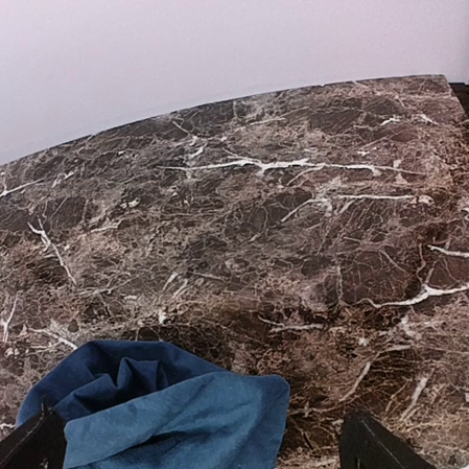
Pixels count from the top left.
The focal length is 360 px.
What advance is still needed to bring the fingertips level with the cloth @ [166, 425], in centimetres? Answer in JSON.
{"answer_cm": 7}
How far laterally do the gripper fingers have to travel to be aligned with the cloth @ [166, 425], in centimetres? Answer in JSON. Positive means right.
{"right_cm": -2}
